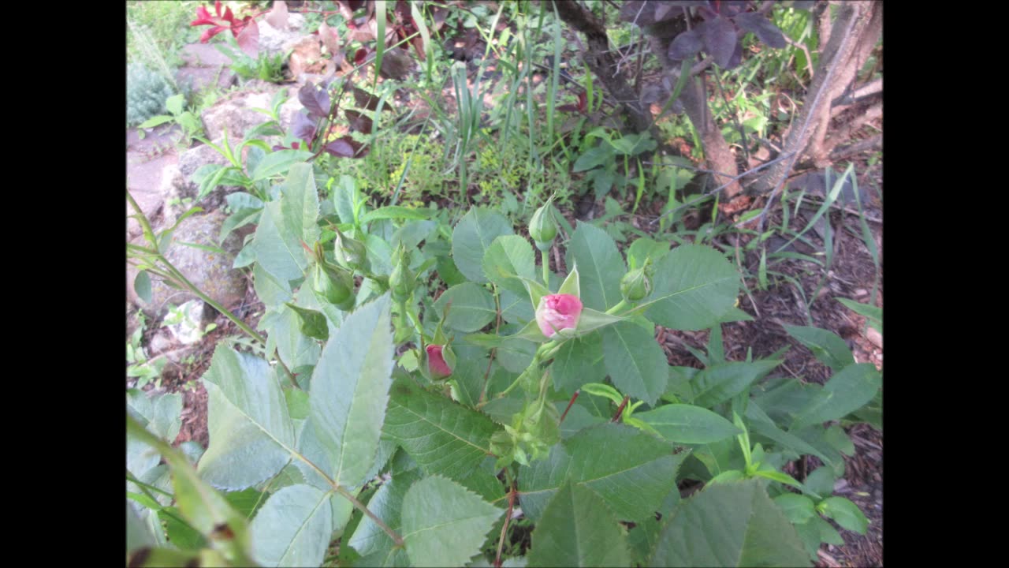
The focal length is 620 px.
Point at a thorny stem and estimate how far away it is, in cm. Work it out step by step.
Position in the image: (507, 517)
Edges: (497, 567), (508, 469)
Span in the image = sqrt((508 - 497)**2 + (567 - 469)**2) = 99 px
Physical span ~ 4.7 cm
Depth = focal length * physical span / span in the image = 620 * 4.7 / 99 = 29.4 cm
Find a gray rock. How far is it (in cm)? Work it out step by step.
Position in the image: (195, 267)
Edges: (137, 306), (240, 236)
Span in the image = sqrt((240 - 137)**2 + (306 - 236)**2) = 125 px
Physical span ~ 18.6 cm
Depth = focal length * physical span / span in the image = 620 * 18.6 / 125 = 92.3 cm
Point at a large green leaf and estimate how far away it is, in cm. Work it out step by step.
Position in the image: (354, 390)
Edges: (340, 483), (368, 303)
Span in the image = sqrt((368 - 340)**2 + (483 - 303)**2) = 182 px
Physical span ~ 6.6 cm
Depth = focal length * physical span / span in the image = 620 * 6.6 / 182 = 22.5 cm
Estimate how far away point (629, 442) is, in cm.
28.6
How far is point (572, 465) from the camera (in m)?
0.291
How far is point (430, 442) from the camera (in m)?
0.284
